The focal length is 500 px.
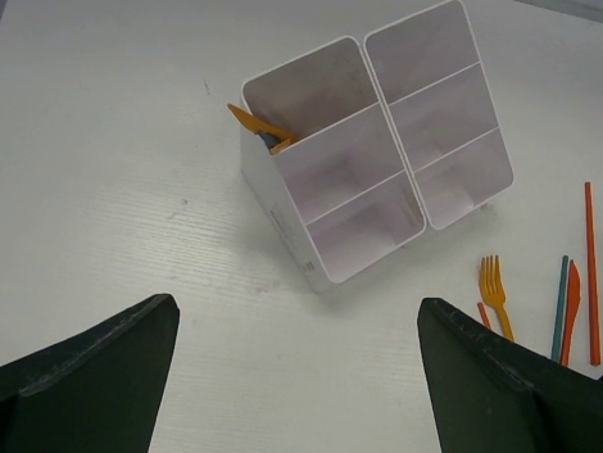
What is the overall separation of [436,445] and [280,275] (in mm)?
199

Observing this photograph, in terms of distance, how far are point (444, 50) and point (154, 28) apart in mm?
272

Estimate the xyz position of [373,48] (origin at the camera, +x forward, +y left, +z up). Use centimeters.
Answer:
(37.9, -5.5, 13.3)

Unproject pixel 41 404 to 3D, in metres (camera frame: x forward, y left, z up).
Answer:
(0.079, 0.041, -0.028)

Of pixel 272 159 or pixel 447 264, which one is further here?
pixel 447 264

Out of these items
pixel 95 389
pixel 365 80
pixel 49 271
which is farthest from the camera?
pixel 49 271

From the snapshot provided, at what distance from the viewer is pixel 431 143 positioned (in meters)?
0.493

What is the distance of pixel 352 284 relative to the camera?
1.467 ft

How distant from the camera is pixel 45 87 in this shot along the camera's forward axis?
0.457 m

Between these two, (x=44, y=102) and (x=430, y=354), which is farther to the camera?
(x=44, y=102)

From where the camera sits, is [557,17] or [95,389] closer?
[95,389]

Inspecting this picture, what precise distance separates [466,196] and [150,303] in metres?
0.405

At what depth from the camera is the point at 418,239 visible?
1.535 ft

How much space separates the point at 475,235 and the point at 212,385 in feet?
0.916

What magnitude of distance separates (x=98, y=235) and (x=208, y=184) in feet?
0.338

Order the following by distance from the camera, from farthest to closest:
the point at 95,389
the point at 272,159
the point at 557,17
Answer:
the point at 557,17, the point at 272,159, the point at 95,389

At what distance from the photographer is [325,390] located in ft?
1.369

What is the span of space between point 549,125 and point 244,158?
33.2 centimetres

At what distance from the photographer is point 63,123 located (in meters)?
0.450

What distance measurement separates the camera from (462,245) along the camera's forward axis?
1.555 ft

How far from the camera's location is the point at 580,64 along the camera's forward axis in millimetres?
556

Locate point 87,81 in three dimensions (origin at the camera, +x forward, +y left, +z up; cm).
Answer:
(46.5, 19.4, 13.1)

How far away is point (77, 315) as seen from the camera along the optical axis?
406 mm
